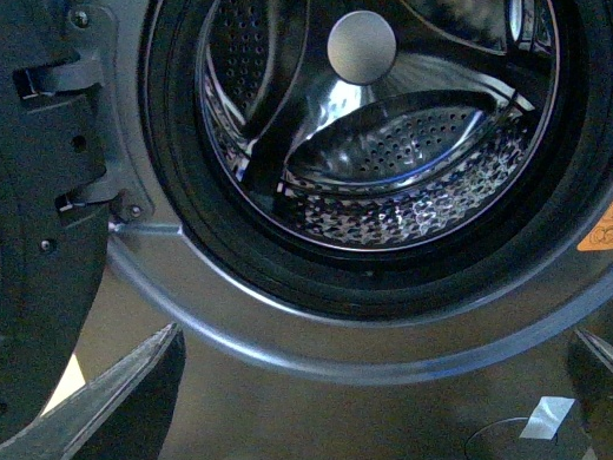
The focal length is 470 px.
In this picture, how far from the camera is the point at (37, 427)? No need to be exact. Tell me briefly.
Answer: About 7 cm from the camera.
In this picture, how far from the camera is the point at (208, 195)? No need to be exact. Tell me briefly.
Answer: About 43 cm from the camera.
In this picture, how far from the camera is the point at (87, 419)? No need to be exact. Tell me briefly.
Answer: About 7 cm from the camera.
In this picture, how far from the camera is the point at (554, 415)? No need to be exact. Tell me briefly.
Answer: About 53 cm from the camera.
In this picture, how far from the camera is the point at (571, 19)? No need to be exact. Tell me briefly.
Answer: About 34 cm from the camera.
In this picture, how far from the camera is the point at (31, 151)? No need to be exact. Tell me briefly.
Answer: About 31 cm from the camera.
